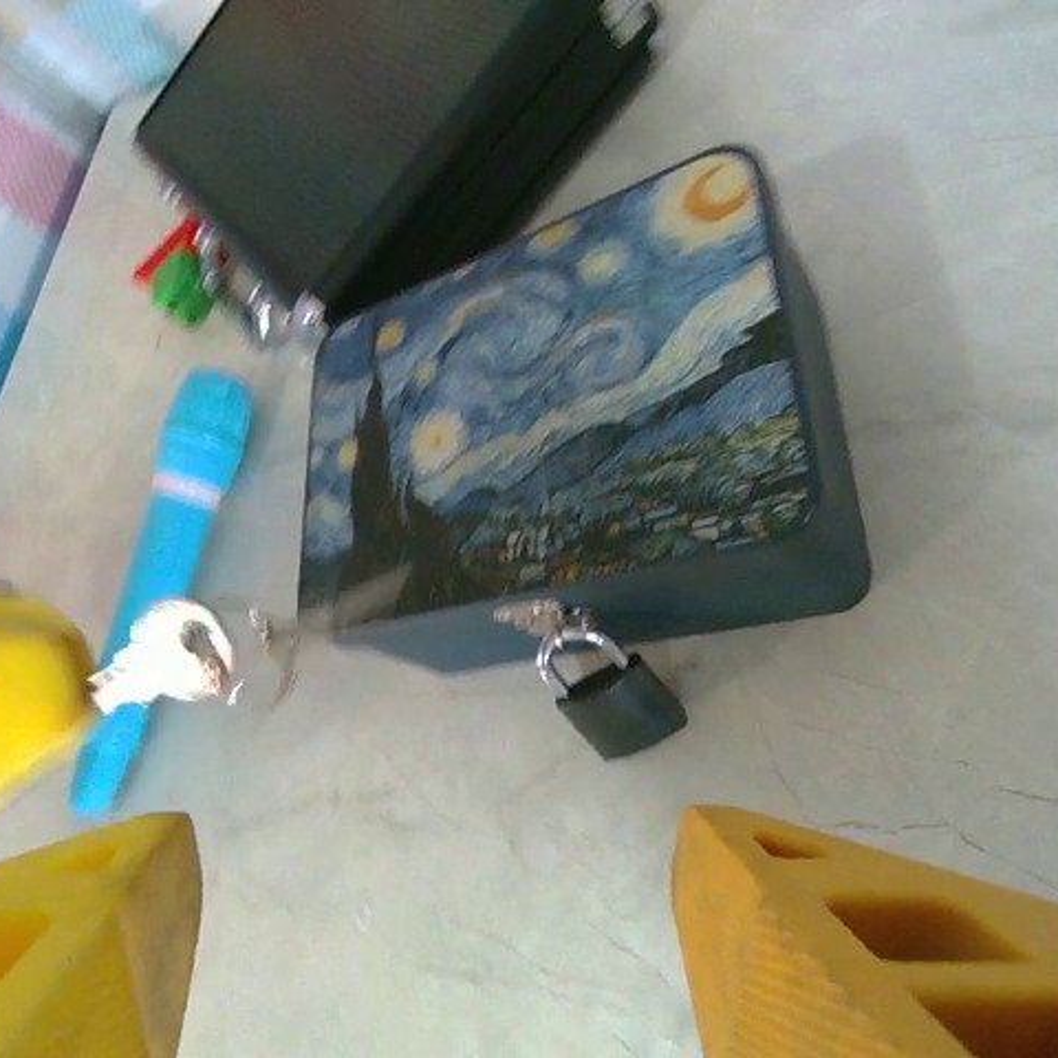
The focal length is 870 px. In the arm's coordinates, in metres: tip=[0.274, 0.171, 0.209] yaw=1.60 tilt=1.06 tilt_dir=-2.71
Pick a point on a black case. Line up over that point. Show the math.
Black case: pixel (389, 122)
Spot straight below the gripper: (848, 920)
Gap right in the picture ~ -0.104 m
Gap up in the picture ~ 0.325 m
Picture right, in the arm's axes = (cos(yaw), sin(yaw)) = (cos(1.60), sin(1.60)) = (-0.029, 1.000)
Picture up, in the arm's axes = (-sin(yaw), cos(yaw)) = (-1.000, -0.029)
Move = gap right * picture right + gap up * picture up = -0.104 * (-0.029, 1.000) + 0.325 * (-1.000, -0.029) = (-0.322, -0.113) m
New position = tip + move = (0.274, 0.171) + (-0.322, -0.113) = (-0.048, 0.058) m
Distance to move = sqrt((-0.322)**2 + (-0.113)**2) = 0.341 m
Already lined up (within 0.02 m)? 0.341 >= 0.02, so no
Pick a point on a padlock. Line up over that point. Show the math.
Padlock: pixel (611, 697)
Spot straight below the gripper: (848, 920)
Gap right in the picture ~ -0.050 m
Gap up in the picture ~ 0.065 m
Picture right, in the arm's axes = (cos(yaw), sin(yaw)) = (cos(1.60), sin(1.60)) = (-0.029, 1.000)
Picture up, in the arm's axes = (-sin(yaw), cos(yaw)) = (-1.000, -0.029)
Move = gap right * picture right + gap up * picture up = -0.050 * (-0.029, 1.000) + 0.065 * (-1.000, -0.029) = (-0.064, -0.052) m
New position = tip + move = (0.274, 0.171) + (-0.064, -0.052) = (0.210, 0.119) m
Distance to move = sqrt((-0.064)**2 + (-0.052)**2) = 0.082 m
Already lined up (within 0.02 m)? 0.082 >= 0.02, so no
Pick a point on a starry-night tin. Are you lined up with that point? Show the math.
Starry-night tin: pixel (574, 406)
Spot straight below the gripper: (848, 920)
Gap right in the picture ~ -0.030 m
Gap up in the picture ~ 0.138 m
Picture right, in the arm's axes = (cos(yaw), sin(yaw)) = (cos(1.60), sin(1.60)) = (-0.029, 1.000)
Picture up, in the arm's axes = (-sin(yaw), cos(yaw)) = (-1.000, -0.029)
Move = gap right * picture right + gap up * picture up = -0.030 * (-0.029, 1.000) + 0.138 * (-1.000, -0.029) = (-0.137, -0.034) m
New position = tip + move = (0.274, 0.171) + (-0.137, -0.034) = (0.137, 0.137) m
Distance to move = sqrt((-0.137)**2 + (-0.034)**2) = 0.141 m
Lined up (within 0.02 m)? 0.141 >= 0.02, so no
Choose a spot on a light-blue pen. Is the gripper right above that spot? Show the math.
Light-blue pen: pixel (168, 563)
Spot straight below the gripper: (848, 920)
Gap right in the picture ~ -0.282 m
Gap up in the picture ~ 0.177 m
Picture right, in the arm's axes = (cos(yaw), sin(yaw)) = (cos(1.60), sin(1.60)) = (-0.029, 1.000)
Picture up, in the arm's axes = (-sin(yaw), cos(yaw)) = (-1.000, -0.029)
Move = gap right * picture right + gap up * picture up = -0.282 * (-0.029, 1.000) + 0.177 * (-1.000, -0.029) = (-0.169, -0.287) m
New position = tip + move = (0.274, 0.171) + (-0.169, -0.287) = (0.105, -0.116) m
Distance to move = sqrt((-0.169)**2 + (-0.287)**2) = 0.333 m
Lined up (within 0.02 m)? 0.333 >= 0.02, so no
